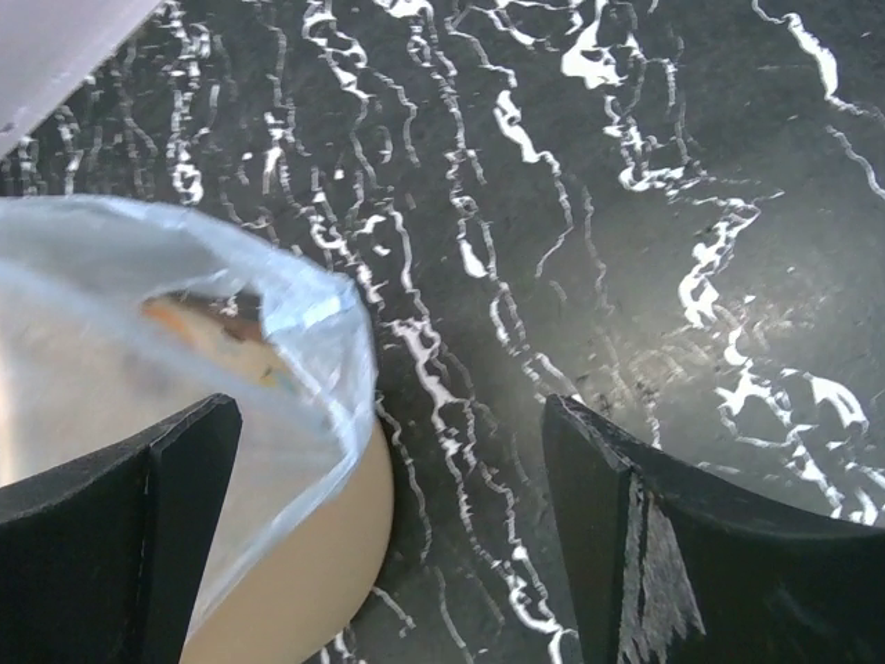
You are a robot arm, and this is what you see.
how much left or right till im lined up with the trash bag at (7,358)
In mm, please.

118 mm left.

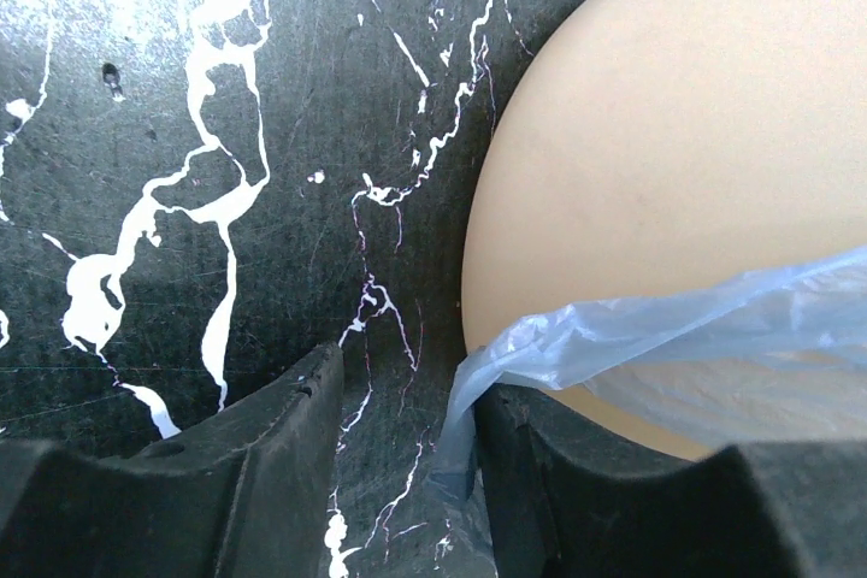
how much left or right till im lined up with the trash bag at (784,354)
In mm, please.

85 mm right.

